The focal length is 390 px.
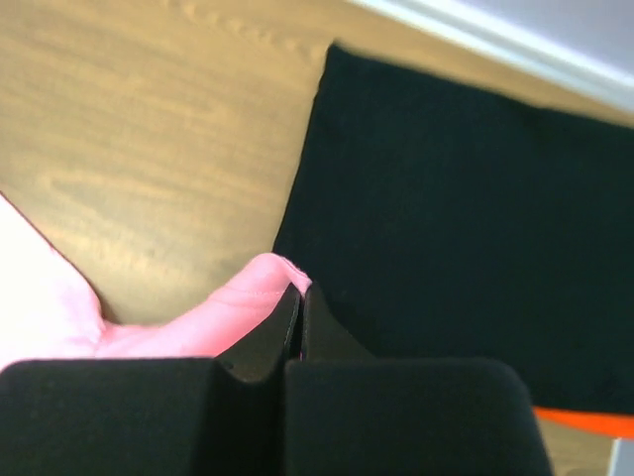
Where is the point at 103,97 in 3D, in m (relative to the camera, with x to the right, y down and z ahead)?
(-0.164, -0.109, 0.295)

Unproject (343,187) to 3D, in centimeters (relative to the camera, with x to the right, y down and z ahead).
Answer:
(1.7, -3.6, 26.9)

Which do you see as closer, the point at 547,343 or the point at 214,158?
the point at 547,343

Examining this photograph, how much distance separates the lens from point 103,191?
11.04 inches

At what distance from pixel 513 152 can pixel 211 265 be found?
0.755 ft

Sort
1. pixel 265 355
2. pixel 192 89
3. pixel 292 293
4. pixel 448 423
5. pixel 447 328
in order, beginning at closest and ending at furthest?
pixel 448 423 < pixel 265 355 < pixel 292 293 < pixel 447 328 < pixel 192 89

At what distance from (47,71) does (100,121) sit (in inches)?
2.31

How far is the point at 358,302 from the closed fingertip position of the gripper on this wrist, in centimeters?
10.5

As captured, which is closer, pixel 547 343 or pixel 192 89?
pixel 547 343

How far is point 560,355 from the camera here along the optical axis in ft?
0.815

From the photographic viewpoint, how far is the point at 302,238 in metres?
0.258

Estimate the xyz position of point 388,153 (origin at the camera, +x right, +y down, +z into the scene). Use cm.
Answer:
(4.9, -6.1, 27.3)

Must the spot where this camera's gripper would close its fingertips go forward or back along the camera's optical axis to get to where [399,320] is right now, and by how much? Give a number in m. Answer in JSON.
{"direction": "forward", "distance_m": 0.098}

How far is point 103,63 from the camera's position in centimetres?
30.0

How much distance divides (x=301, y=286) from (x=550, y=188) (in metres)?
0.220

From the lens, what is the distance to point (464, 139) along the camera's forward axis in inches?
10.91

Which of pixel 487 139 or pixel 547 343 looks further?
pixel 487 139

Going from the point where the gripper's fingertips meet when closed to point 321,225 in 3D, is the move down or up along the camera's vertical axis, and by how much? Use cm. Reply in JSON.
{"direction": "up", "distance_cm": 2.9}

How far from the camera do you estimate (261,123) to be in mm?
302

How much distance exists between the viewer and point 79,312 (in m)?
0.259

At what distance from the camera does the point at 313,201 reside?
0.877ft

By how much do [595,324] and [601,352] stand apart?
1.8cm

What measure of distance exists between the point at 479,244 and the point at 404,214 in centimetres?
5.4

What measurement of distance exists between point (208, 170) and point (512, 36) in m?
0.293

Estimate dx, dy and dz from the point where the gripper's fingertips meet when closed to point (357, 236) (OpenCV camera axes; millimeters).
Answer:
(30, -22, 110)

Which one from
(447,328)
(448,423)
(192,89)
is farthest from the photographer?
(192,89)

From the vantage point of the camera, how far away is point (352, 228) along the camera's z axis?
26.1 cm
